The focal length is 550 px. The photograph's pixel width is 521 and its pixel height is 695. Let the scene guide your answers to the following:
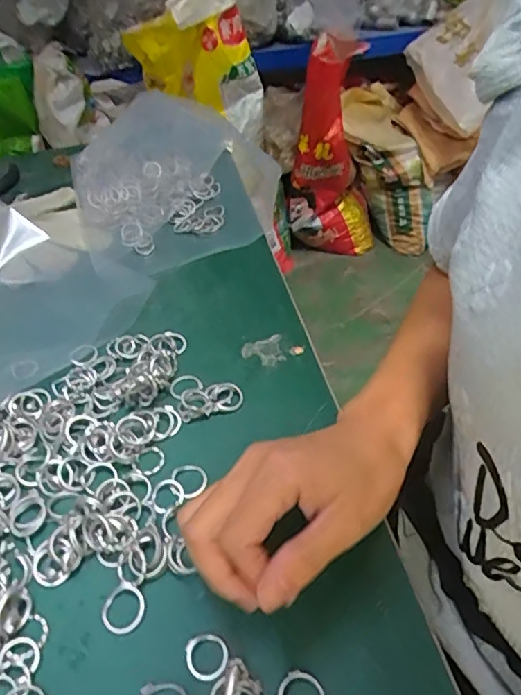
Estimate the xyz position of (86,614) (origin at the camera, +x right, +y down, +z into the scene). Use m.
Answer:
(-0.090, 0.138, 0.287)

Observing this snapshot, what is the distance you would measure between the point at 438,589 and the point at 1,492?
0.981 ft

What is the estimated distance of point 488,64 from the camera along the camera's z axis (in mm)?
268

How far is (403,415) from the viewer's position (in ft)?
0.986

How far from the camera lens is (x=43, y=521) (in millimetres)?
327

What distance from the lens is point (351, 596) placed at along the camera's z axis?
28.5 cm

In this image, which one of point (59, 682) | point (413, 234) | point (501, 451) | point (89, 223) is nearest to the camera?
point (501, 451)

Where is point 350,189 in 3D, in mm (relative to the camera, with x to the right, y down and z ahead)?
(301, -526, 1849)

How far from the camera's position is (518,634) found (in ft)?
0.924

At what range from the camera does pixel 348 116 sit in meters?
1.780

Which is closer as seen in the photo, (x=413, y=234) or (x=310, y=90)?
(x=310, y=90)

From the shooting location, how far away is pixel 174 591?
0.292 metres

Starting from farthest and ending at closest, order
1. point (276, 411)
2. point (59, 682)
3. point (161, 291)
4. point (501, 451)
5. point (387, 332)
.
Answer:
1. point (387, 332)
2. point (161, 291)
3. point (276, 411)
4. point (59, 682)
5. point (501, 451)

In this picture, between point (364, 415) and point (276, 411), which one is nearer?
point (364, 415)

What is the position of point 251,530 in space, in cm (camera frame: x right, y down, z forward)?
(-0.4, 7.9, 23.9)

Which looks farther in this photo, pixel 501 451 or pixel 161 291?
pixel 161 291

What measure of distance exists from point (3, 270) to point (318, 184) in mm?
1408

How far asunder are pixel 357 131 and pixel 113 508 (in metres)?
1.654

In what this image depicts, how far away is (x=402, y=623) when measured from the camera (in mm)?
274

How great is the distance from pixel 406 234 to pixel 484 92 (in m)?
1.665

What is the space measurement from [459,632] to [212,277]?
0.332m

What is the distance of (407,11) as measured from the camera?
185.7cm

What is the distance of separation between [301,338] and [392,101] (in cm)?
175.8
